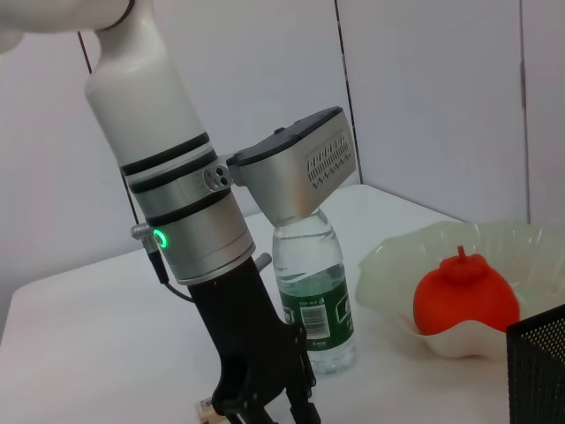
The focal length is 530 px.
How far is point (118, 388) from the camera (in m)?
0.515
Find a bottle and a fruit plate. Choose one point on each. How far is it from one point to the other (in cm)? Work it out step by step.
Bottle: at (306, 251), depth ≈ 43.8 cm
Fruit plate: at (524, 252), depth ≈ 55.0 cm
Difference in the image plane ≈ 22.6 cm
Depth difference = 55.0 - 43.8 = 11.2 cm
Total distance = √(difference in the image plane² + depth difference²) = √(22.6² + 11.2²) = 25.2 cm
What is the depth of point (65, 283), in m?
0.793
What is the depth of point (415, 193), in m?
0.826
